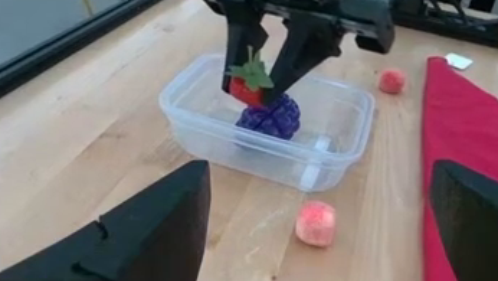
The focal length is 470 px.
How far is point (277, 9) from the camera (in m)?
0.39
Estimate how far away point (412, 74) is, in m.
0.60
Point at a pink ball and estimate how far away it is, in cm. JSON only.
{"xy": [314, 228], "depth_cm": 32.5}
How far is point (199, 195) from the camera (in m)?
0.10
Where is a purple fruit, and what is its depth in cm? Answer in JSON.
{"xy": [272, 120], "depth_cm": 39.8}
